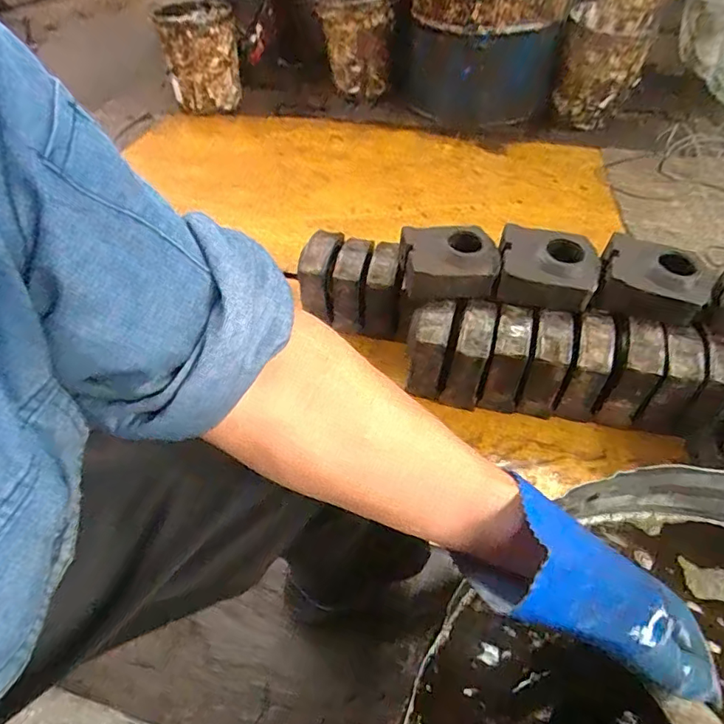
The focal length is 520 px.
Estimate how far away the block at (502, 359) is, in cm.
102.3
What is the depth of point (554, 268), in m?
0.970
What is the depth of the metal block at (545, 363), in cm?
104.3
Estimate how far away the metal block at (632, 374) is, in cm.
101.0
